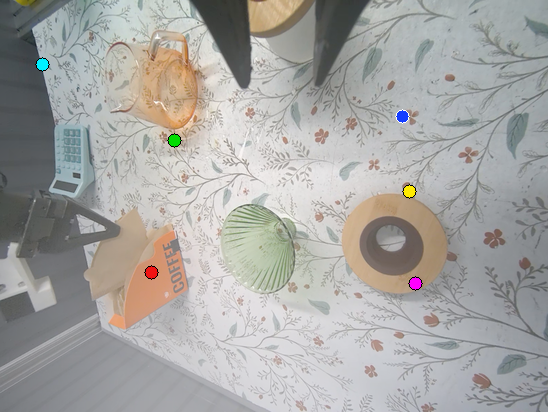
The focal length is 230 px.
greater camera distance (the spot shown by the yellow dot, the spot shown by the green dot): spot shown by the green dot
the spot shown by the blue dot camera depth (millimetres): 232
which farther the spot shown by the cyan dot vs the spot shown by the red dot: spot shown by the cyan dot
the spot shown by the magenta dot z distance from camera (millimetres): 231
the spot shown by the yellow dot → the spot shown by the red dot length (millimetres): 397
